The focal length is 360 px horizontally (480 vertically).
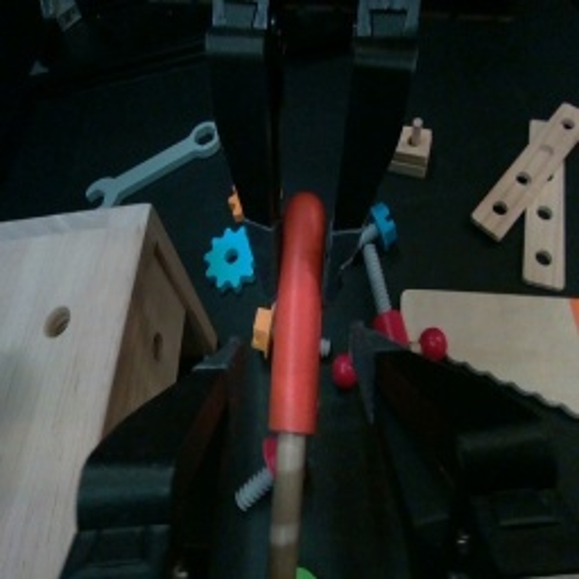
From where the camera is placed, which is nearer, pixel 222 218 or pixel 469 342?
pixel 469 342

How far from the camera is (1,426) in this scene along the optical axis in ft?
0.443

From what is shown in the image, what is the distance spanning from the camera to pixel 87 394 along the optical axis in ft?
0.443

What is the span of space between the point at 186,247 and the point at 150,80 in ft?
0.671

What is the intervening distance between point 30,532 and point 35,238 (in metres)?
0.105

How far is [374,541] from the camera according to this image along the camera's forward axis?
0.652ft

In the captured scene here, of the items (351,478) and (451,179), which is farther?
(451,179)

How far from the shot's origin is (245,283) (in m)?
0.277

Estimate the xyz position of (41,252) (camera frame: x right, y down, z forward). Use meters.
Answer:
(-0.120, -0.014, 0.169)

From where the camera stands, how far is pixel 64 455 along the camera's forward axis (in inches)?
4.99

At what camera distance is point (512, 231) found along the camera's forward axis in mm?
261

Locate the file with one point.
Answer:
[292, 306]

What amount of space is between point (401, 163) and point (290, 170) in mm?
96

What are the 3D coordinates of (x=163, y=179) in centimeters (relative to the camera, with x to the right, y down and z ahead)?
(-12.1, -8.0, 33.7)

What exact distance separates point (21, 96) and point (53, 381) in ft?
1.303

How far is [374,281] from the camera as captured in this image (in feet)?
0.821

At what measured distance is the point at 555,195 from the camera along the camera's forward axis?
0.859 feet

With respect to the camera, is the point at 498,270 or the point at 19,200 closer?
the point at 498,270
